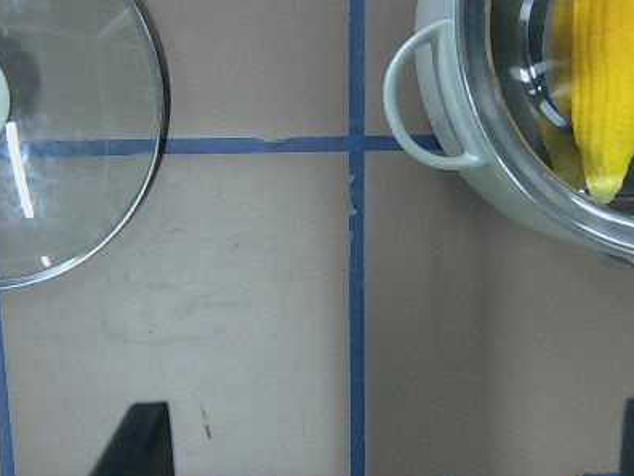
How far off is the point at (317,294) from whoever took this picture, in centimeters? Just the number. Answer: 48.1
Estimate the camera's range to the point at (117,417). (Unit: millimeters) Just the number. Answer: 487
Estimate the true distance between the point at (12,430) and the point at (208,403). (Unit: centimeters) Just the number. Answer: 12.9
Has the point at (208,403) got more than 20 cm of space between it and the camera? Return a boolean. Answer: true
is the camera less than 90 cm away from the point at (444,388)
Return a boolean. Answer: true
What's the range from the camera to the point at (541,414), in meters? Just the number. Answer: 0.489
